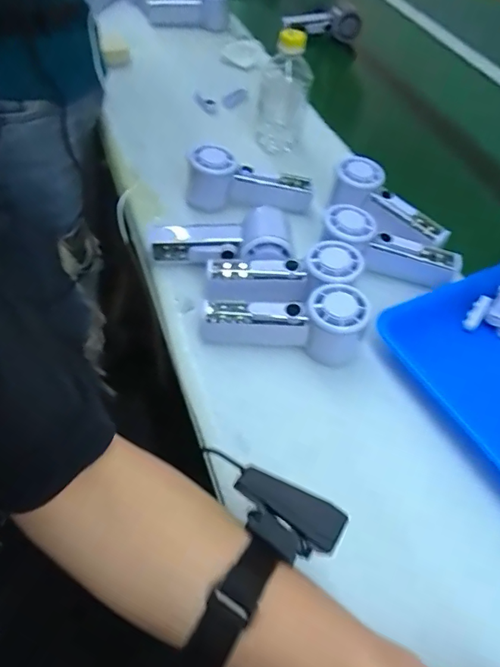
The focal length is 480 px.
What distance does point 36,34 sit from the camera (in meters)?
0.531

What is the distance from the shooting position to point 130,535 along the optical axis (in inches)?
11.74

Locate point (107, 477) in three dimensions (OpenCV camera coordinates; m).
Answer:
(-0.091, 0.092, 0.303)

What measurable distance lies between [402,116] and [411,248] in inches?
19.12

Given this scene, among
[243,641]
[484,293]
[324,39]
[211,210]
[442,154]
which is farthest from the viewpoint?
[324,39]

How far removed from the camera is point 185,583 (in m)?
0.290

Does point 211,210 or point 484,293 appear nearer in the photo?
point 484,293

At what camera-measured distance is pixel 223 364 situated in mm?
442

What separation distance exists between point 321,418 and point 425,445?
9.0 centimetres

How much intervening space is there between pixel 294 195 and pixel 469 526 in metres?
0.400

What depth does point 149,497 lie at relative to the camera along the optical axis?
30.4 cm

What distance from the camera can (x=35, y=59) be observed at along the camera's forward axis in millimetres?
542

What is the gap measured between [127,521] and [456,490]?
256mm

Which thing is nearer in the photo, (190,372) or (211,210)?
(190,372)

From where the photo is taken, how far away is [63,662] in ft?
1.283

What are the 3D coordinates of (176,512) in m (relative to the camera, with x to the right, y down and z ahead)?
(-0.047, 0.114, 0.302)

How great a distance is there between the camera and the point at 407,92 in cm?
85.7

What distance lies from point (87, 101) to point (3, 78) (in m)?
0.098

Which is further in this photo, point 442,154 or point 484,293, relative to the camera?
point 442,154

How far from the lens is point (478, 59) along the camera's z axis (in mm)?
985

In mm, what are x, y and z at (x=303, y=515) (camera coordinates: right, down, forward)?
(33, 110, 287)

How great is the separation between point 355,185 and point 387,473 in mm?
335

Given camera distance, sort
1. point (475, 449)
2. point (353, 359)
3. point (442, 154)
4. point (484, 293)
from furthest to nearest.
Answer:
point (442, 154) → point (484, 293) → point (353, 359) → point (475, 449)
